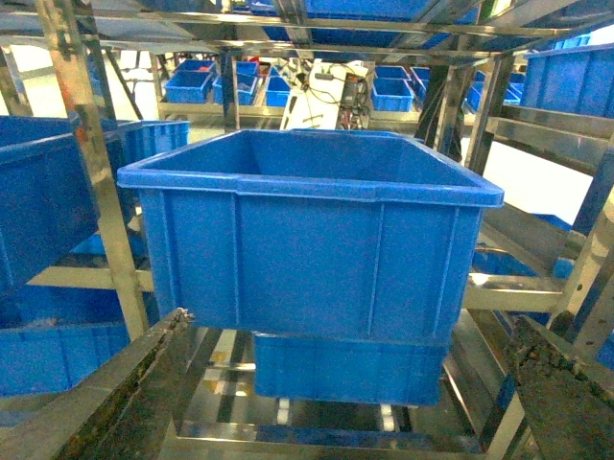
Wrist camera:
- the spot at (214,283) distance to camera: 15.2 in
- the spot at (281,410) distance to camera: 32.5 in
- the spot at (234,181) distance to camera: 13.2 in
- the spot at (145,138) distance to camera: 34.3 in
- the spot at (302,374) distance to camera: 32.6 in
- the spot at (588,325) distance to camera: 25.3 in
